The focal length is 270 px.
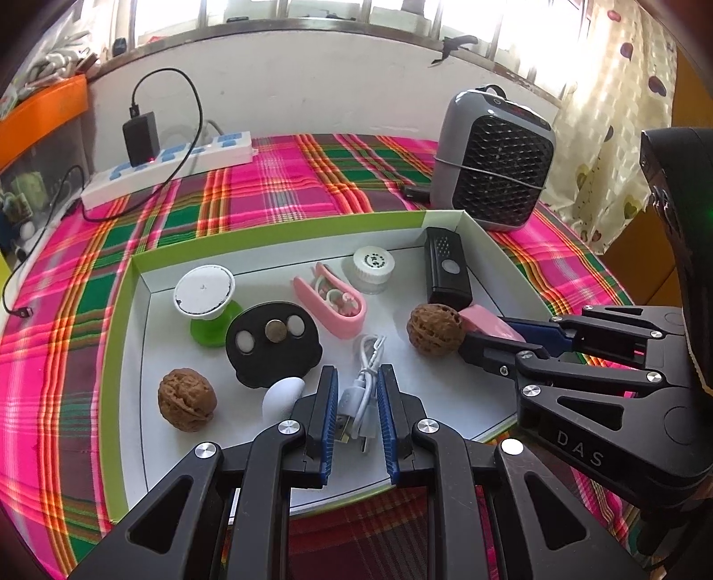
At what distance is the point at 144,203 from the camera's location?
223mm

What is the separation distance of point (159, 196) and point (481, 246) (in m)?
0.33

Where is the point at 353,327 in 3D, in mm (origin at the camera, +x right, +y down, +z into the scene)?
(-1, 13, 144)

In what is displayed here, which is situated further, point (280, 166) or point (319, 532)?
point (280, 166)

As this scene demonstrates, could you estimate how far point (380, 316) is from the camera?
0.16 m

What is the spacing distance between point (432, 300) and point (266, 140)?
1.197 ft

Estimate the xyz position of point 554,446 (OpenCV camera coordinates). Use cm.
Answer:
(6.3, 4.6, 6.2)

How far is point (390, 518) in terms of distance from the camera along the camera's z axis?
95mm

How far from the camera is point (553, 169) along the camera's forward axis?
534 mm

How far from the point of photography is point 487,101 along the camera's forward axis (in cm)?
15.8

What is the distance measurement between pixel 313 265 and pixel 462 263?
0.10 meters

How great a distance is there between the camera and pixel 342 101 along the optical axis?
39.3 cm

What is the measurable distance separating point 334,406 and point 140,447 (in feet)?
0.34

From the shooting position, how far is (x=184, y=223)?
203mm

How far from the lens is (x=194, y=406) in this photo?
9.4 cm

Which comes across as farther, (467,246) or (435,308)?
(467,246)

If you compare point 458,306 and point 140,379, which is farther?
point 458,306

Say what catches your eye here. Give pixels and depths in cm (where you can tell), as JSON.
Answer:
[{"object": "white USB cable", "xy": [363, 383]}, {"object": "white jar", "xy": [373, 267], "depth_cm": 16.3}, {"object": "black remote", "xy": [446, 270], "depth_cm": 16.6}, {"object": "pink case", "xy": [332, 301], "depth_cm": 15.2}, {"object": "white power strip", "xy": [169, 167], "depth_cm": 24.6}]
